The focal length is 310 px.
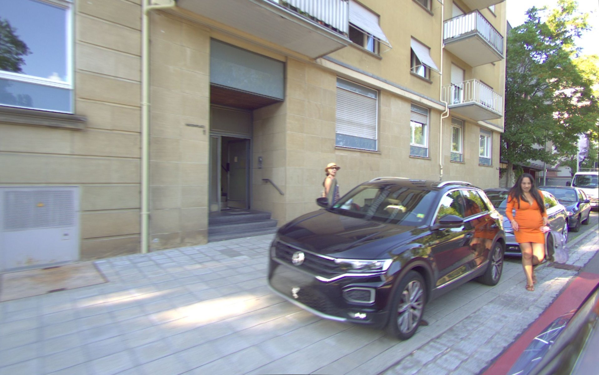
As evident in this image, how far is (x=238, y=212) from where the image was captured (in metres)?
8.27

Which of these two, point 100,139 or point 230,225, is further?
point 230,225

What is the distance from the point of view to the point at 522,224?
474 cm

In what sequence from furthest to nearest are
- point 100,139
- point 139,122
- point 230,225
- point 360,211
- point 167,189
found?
point 230,225 → point 167,189 → point 139,122 → point 100,139 → point 360,211

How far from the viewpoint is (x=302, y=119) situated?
846 cm

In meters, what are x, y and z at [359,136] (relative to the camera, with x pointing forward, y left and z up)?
(10.36, -2.14, 1.52)

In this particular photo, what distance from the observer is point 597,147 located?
45.6m

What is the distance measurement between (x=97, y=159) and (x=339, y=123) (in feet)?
21.8

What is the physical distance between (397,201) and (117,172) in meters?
4.88

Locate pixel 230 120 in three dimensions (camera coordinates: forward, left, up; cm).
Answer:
(881, 184, 174)

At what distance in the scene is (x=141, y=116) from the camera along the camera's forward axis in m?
5.77

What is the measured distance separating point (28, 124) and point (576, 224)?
1421 cm

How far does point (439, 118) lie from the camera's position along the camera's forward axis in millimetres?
14019

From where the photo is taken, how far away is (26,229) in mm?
4754

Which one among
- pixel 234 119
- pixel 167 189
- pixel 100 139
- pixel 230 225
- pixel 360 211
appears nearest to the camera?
pixel 360 211

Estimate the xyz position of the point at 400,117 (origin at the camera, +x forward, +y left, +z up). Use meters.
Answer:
(11.81, -4.01, 2.44)

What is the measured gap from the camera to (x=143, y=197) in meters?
5.79

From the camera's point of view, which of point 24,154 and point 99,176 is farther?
point 99,176

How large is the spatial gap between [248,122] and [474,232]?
641 centimetres

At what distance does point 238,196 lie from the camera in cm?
977

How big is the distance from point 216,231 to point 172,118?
102 inches

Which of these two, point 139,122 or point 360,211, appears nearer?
point 360,211

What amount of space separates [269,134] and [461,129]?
1220 centimetres
